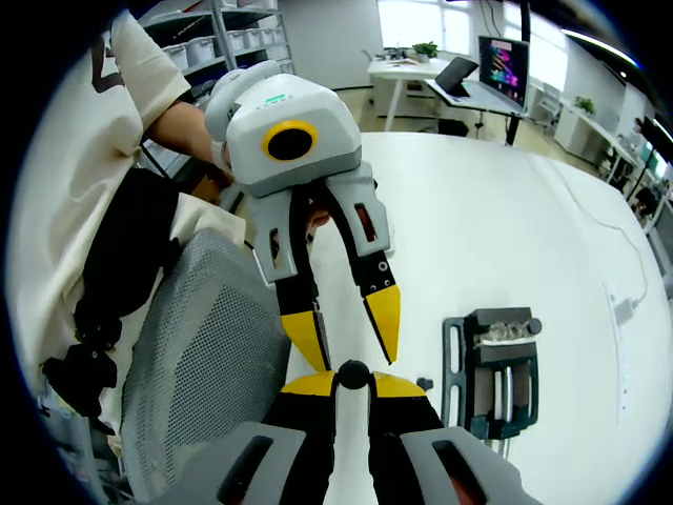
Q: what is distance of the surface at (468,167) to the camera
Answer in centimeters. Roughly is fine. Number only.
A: 40
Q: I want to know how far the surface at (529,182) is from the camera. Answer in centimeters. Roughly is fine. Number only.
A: 37
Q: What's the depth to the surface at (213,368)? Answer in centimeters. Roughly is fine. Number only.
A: 20
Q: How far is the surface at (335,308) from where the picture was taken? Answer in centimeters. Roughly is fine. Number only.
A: 27
